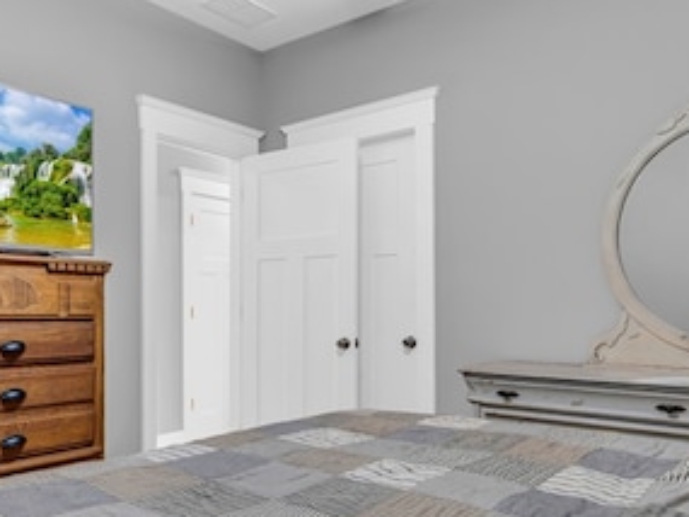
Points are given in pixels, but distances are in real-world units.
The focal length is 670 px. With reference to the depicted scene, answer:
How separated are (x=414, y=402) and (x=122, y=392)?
5.05 ft

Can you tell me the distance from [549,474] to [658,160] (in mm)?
2094

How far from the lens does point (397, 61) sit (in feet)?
12.6

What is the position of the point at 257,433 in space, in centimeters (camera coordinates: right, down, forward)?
(-23, 46, 171)

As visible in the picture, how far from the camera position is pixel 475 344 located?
350 centimetres

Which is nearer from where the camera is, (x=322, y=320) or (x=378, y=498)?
(x=378, y=498)

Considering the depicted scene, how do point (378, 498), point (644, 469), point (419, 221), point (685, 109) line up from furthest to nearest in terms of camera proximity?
point (419, 221) > point (685, 109) > point (644, 469) > point (378, 498)

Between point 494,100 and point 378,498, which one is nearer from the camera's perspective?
point 378,498

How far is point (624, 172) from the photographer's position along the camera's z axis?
323cm

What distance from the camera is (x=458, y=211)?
142 inches

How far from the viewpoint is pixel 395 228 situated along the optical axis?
13.0 ft

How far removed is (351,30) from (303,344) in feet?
5.80

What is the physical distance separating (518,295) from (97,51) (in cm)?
234

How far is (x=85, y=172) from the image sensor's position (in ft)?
9.98

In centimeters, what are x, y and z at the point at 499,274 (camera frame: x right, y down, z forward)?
(69, 9, 349)

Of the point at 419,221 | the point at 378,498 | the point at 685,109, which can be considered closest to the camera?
the point at 378,498

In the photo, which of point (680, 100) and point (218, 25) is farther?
point (218, 25)

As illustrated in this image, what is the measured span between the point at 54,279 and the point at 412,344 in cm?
193

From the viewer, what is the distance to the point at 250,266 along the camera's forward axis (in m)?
4.09

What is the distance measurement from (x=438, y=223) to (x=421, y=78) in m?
0.76

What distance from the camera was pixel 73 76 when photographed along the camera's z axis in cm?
309

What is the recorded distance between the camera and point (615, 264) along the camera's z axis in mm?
3202

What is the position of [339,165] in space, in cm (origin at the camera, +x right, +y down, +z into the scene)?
(-6, -49, 377)
